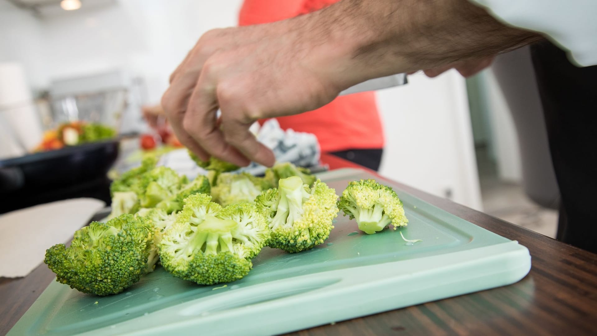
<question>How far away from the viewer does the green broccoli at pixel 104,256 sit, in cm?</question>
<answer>roughly 39.0 centimetres</answer>
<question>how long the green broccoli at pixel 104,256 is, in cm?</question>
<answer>roughly 6.3 centimetres</answer>
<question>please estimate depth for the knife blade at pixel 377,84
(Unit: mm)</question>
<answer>roughly 535 millimetres</answer>
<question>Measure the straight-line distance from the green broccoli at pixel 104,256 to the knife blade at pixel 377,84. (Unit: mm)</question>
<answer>roughly 260 millimetres</answer>
